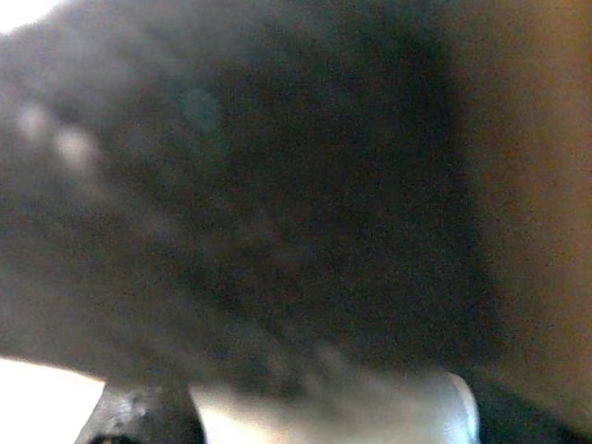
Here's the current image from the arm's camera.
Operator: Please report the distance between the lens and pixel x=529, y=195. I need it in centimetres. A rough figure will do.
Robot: 11 cm
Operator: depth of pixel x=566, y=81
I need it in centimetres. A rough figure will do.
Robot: 9 cm
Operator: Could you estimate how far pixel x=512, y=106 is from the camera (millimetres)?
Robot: 102 mm
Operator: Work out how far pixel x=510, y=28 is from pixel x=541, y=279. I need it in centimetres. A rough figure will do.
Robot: 7 cm
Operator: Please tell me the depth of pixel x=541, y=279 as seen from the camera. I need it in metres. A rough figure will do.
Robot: 0.11 m
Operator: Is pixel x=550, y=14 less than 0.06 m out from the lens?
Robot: No
